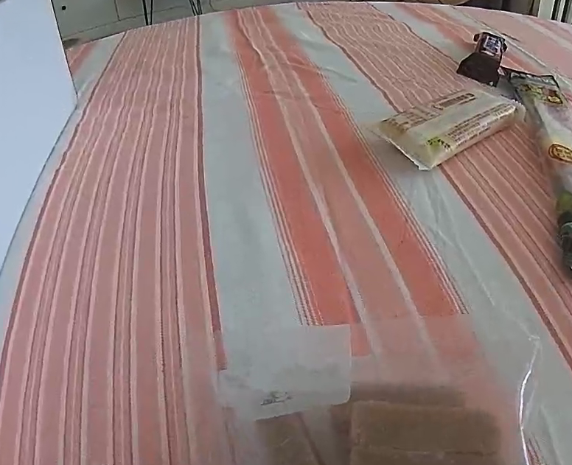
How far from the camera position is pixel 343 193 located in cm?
19.3

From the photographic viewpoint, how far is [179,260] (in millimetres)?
167

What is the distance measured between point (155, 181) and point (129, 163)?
0.028m

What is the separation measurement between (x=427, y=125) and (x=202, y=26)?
1.015 feet

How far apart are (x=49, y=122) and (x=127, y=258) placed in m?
0.140

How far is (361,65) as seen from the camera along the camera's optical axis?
31.1cm

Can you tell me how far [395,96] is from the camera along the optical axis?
269mm

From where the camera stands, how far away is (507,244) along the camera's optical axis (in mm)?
166

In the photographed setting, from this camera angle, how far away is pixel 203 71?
31.7cm

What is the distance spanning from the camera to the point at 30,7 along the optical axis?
217mm

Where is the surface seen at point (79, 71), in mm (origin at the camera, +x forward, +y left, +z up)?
(369, 187, 157)

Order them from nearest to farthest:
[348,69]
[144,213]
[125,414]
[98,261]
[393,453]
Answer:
[393,453]
[125,414]
[98,261]
[144,213]
[348,69]

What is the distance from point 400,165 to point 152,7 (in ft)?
8.518

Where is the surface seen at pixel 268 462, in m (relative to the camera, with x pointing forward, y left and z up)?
(0.091, 0.004, -0.051)

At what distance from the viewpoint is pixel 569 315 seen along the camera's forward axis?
0.138m

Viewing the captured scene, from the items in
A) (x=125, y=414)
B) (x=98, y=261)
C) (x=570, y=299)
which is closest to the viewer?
(x=125, y=414)

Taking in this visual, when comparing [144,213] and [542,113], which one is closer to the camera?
[144,213]

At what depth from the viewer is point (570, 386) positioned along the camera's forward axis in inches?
4.60

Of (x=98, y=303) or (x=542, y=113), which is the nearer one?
(x=98, y=303)

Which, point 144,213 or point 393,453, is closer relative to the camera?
point 393,453

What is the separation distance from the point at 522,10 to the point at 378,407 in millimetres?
2649

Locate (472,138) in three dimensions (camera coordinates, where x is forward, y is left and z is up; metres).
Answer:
(0.212, -0.091, 0.051)

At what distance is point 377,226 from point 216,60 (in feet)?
0.738
